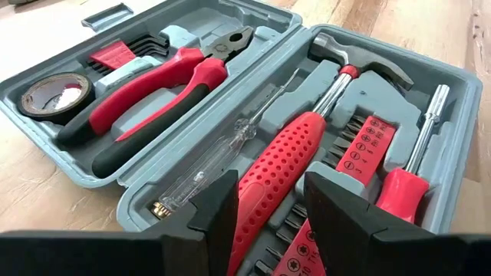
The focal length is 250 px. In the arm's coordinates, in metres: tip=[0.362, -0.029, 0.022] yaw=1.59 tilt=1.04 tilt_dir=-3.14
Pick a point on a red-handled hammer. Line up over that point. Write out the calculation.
Red-handled hammer: at (307, 130)
Spot straight below the gripper: (268, 197)
Offset right in the image ≈ 0.025 m
Offset up in the image ≈ 0.042 m
Image right, in the arm's axes = (cos(yaw), sin(yaw)) = (cos(1.59), sin(1.59)) = (-0.019, 1.000)
Image up, in the arm's axes = (-sin(yaw), cos(yaw)) = (-1.000, -0.019)
Move = offset right * image right + offset up * image up = 0.025 * (-0.019, 1.000) + 0.042 * (-1.000, -0.019) = (-0.042, 0.024) m
Target = tip + move = (0.362, -0.029) + (-0.042, 0.024) = (0.320, -0.005) m
Distance to move = sqrt((-0.042)^2 + 0.024^2) = 0.048 m
Lined up already (within 0.02 m)? 0.048 >= 0.02, so no
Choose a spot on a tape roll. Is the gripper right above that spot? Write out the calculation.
Tape roll: at (56, 94)
Spot straight below the gripper: (268, 197)
Offset right in the image ≈ -0.138 m
Offset up in the image ≈ 0.074 m
Image right, in the arm's axes = (cos(yaw), sin(yaw)) = (cos(1.59), sin(1.59)) = (-0.019, 1.000)
Image up, in the arm's axes = (-sin(yaw), cos(yaw)) = (-1.000, -0.019)
Move = offset right * image right + offset up * image up = -0.138 * (-0.019, 1.000) + 0.074 * (-1.000, -0.019) = (-0.071, -0.139) m
Target = tip + move = (0.362, -0.029) + (-0.071, -0.139) = (0.291, -0.168) m
Distance to move = sqrt((-0.071)^2 + (-0.139)^2) = 0.156 m
Lined up (within 0.02 m)? 0.156 >= 0.02, so no
